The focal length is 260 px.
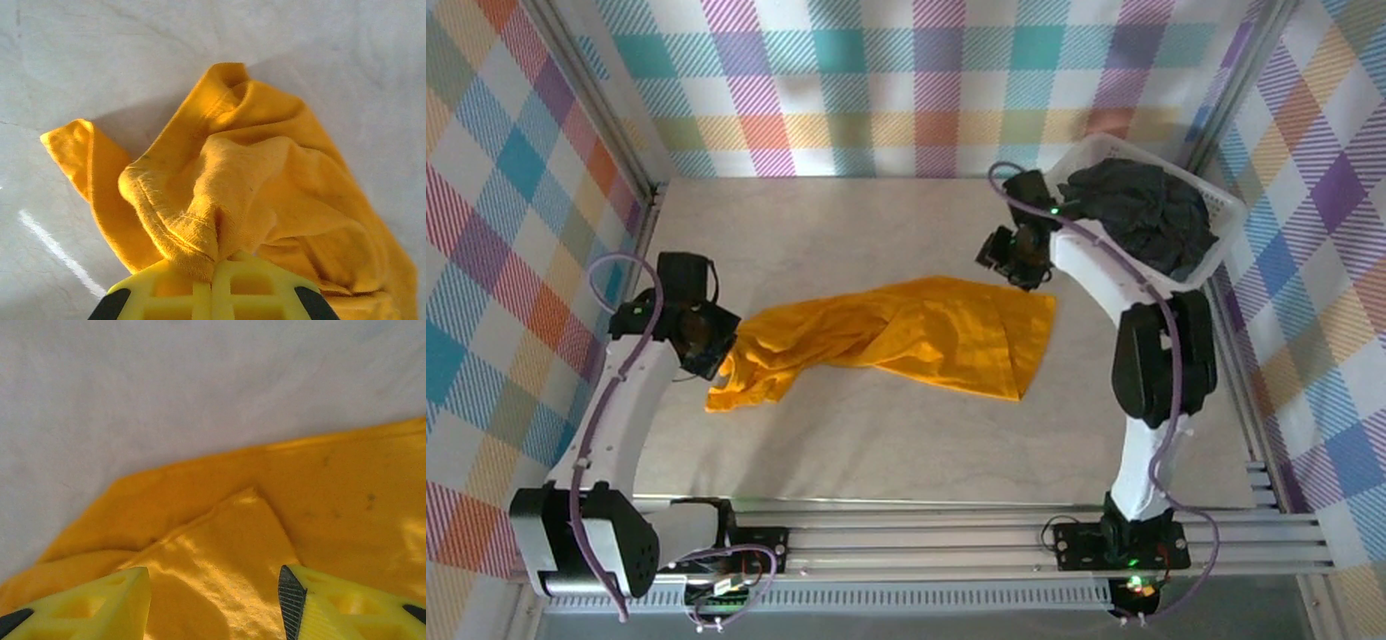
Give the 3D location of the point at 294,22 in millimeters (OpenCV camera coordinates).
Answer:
(79, -128, 240)

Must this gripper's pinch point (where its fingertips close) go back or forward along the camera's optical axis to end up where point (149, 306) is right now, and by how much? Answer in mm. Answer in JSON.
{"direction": "back", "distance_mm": 35}

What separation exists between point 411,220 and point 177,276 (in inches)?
16.47

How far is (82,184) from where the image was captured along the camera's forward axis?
7.60 inches

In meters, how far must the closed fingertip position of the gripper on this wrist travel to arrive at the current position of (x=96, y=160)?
0.12

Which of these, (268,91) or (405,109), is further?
(405,109)

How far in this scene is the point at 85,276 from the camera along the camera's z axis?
0.718ft

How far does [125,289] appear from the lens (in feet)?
0.20

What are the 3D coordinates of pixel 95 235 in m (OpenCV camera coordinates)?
(-0.095, 0.062, 0.215)

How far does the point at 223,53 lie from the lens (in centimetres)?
22.2

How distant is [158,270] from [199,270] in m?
0.01

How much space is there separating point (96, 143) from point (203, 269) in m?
0.14

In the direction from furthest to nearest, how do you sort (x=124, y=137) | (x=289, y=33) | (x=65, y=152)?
(x=289, y=33) → (x=124, y=137) → (x=65, y=152)

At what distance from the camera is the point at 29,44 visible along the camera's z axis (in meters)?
0.17

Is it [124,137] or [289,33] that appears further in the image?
[289,33]

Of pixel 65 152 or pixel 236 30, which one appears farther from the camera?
pixel 236 30

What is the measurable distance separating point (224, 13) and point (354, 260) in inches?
11.32

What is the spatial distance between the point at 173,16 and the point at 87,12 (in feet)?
0.20

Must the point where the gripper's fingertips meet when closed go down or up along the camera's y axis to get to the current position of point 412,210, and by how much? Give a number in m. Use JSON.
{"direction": "down", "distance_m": 0.034}

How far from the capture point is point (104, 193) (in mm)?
182

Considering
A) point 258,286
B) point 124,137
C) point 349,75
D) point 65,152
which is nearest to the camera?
point 258,286

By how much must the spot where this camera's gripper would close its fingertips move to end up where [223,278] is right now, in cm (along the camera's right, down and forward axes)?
(0.3, -0.5, -2.5)

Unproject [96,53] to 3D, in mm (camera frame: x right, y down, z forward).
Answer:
(-82, -78, 189)

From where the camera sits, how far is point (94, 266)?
220mm

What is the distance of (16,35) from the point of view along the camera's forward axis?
0.17m

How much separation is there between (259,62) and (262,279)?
0.21 meters

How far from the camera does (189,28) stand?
0.683ft
